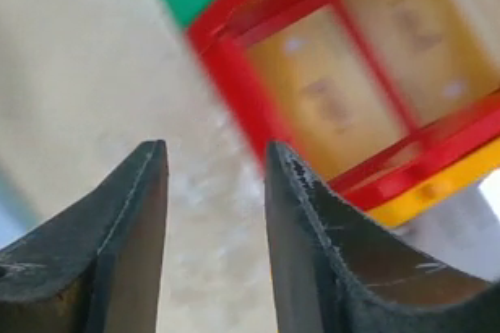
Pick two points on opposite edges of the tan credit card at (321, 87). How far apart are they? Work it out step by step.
Actual size ≈ 8.5 cm
Edges: (288, 26), (362, 159)
Apparent size = sqrt((362 - 288)^2 + (159 - 26)^2) = 152 px
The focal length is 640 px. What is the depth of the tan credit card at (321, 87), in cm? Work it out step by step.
Depth = focal length * actual size / apparent size = 640 * 8.5 / 152 = 35.8 cm
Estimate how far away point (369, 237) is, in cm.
9.0
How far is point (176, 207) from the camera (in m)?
0.35
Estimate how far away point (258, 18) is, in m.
0.35
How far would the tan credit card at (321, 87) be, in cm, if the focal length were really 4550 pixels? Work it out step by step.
Depth = focal length * actual size / apparent size = 4550 * 8.5 / 152 = 254.4 cm
